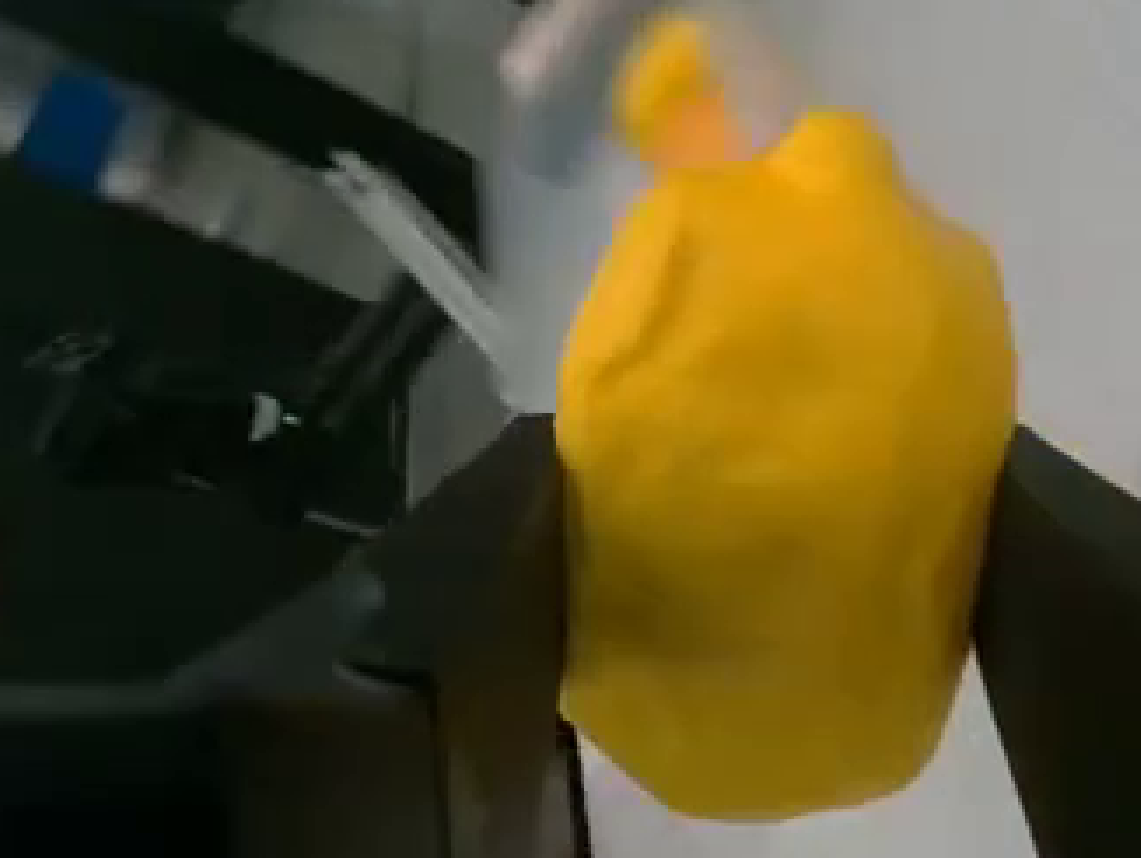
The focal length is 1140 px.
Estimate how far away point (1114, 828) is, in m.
0.08
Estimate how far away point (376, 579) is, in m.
0.07
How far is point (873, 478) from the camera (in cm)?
8.9
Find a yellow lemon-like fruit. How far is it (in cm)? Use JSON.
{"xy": [778, 506], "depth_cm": 8.9}
